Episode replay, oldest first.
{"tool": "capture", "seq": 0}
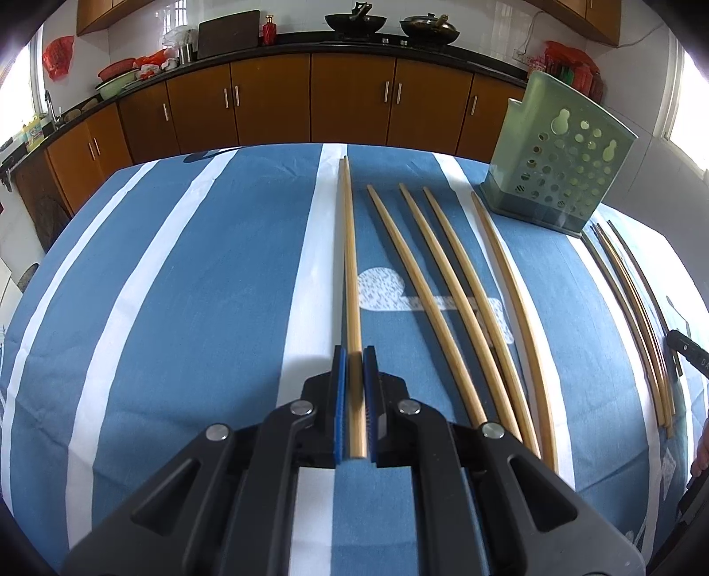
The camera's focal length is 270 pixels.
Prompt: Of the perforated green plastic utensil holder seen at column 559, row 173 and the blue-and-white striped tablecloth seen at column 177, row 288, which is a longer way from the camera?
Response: perforated green plastic utensil holder

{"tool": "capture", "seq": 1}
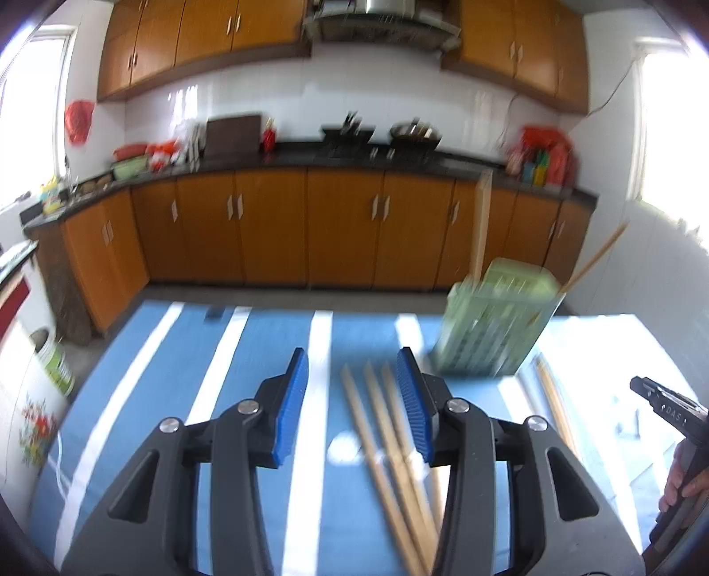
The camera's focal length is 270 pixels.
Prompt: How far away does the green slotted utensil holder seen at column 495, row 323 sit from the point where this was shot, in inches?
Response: 10.5

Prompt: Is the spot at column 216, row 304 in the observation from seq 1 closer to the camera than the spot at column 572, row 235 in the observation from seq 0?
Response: no

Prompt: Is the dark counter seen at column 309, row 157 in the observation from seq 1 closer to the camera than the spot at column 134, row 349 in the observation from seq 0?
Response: no

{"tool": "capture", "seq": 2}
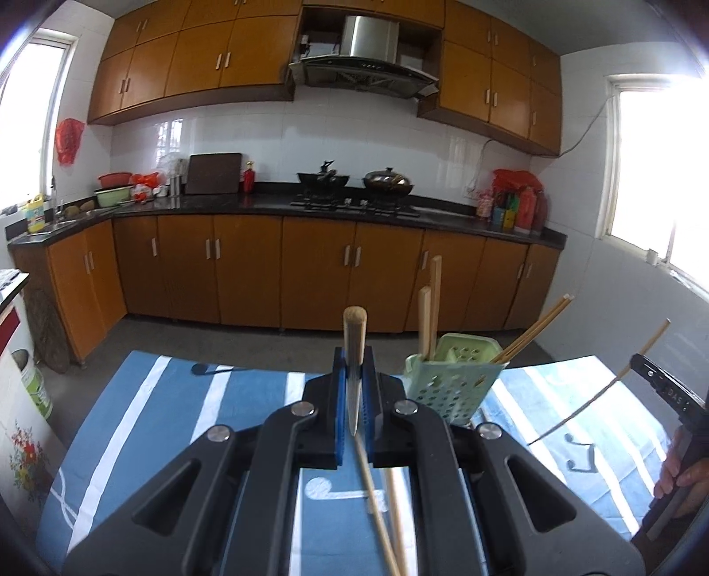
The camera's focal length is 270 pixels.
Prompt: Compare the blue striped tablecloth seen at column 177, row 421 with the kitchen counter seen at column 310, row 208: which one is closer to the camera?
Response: blue striped tablecloth

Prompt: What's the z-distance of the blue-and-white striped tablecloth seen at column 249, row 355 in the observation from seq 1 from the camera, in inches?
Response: 13.0

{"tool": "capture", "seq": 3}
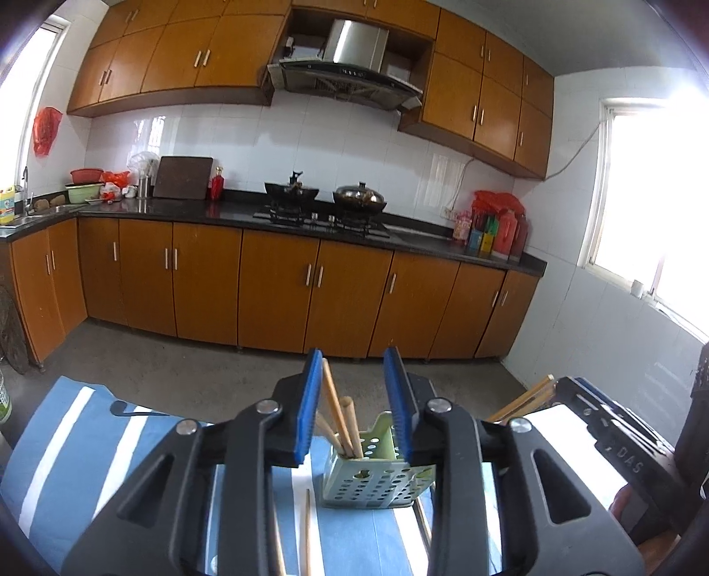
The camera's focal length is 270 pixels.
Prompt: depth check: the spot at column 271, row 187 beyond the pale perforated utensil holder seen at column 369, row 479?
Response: yes

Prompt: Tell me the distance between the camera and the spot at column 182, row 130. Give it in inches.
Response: 52.4

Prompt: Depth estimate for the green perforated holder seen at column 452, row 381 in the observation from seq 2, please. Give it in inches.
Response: 12.6

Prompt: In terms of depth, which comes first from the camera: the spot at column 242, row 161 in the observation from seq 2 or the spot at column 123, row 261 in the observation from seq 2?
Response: spot at column 123, row 261 in the observation from seq 2

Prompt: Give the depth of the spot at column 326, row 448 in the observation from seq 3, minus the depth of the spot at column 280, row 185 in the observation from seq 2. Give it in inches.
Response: -53.1

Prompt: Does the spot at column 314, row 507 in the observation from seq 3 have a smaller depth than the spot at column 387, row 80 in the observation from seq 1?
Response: yes

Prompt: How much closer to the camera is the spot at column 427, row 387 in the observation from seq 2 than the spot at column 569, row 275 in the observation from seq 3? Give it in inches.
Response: 40.1

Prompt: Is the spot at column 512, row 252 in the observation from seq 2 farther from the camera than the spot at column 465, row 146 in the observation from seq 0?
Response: yes

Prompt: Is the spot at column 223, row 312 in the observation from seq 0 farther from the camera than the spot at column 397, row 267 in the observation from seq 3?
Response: no

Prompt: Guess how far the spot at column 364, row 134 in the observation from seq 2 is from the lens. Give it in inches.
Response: 64.5

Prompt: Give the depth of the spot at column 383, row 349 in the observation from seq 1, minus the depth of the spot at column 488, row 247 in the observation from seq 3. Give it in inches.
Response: -55.3

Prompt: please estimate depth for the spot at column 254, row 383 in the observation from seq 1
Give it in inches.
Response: 11.5

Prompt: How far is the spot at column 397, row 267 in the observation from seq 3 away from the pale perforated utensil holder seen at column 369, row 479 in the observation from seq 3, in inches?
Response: 47.3

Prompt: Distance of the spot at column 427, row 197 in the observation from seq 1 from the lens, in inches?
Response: 50.4

